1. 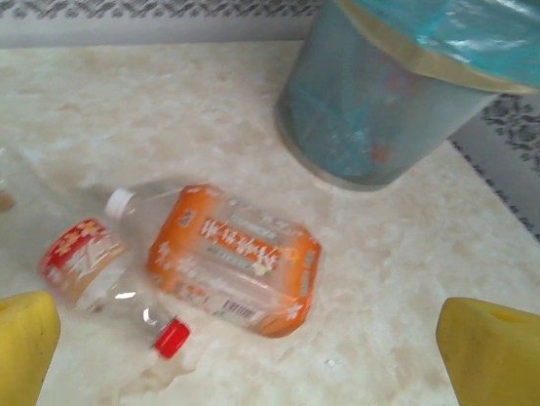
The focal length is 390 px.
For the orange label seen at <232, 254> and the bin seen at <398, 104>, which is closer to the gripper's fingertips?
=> orange label
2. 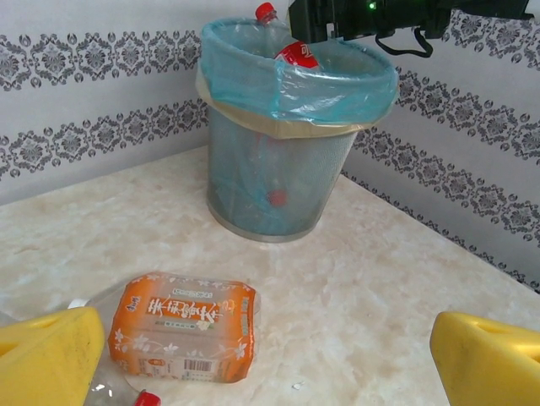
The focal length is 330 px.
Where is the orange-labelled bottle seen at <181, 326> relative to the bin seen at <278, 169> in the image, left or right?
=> left
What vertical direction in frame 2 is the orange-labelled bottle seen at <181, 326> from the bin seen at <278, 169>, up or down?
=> down
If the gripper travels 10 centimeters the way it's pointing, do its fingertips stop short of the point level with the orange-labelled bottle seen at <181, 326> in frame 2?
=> yes
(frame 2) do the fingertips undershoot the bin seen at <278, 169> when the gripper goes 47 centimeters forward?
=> no
